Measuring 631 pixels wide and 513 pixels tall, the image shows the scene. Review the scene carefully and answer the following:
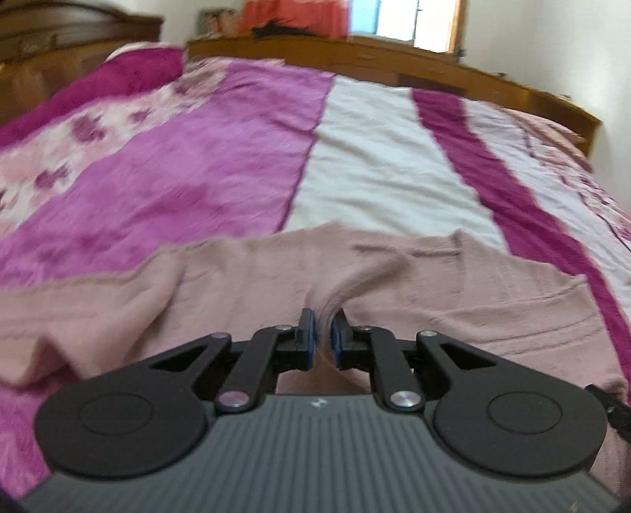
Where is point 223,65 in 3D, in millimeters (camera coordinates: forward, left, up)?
(991, 394, 722)

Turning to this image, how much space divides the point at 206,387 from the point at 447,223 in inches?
14.13

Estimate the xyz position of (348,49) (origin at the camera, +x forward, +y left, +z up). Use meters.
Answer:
(1.908, -0.221, 1.487)

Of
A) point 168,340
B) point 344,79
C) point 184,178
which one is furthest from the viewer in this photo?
point 344,79

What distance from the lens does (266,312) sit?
0.228 metres

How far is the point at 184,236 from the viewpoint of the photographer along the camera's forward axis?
0.304 metres

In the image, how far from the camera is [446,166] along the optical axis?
0.532m

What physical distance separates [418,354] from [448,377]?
2.5 centimetres

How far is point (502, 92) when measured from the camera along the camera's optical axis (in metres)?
1.863

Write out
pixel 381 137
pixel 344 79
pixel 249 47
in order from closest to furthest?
pixel 381 137
pixel 344 79
pixel 249 47

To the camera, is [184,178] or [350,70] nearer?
[184,178]

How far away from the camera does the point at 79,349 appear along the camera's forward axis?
117 millimetres

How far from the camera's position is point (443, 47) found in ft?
7.287

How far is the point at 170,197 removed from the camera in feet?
1.112

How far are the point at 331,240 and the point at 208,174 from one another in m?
0.243

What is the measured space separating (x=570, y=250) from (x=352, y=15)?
2.800m

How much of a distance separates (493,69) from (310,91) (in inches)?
99.17

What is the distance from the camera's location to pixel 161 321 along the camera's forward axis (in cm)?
20.7

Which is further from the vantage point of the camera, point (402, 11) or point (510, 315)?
point (402, 11)

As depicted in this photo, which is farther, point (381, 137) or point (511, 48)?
point (511, 48)

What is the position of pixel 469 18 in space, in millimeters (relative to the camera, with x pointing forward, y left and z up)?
(1915, -1443, 2151)

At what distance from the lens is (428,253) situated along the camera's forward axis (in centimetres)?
30.5

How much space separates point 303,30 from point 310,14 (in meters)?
0.186
